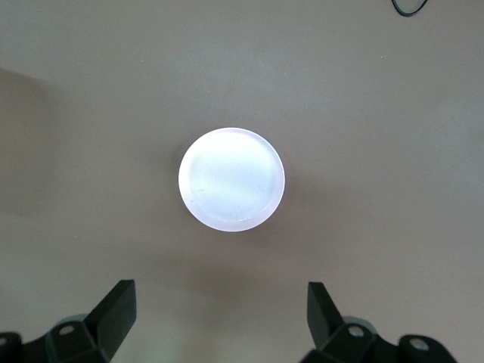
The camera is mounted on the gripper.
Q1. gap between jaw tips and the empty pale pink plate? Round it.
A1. The gap from the gripper tips to the empty pale pink plate is around 37 cm.

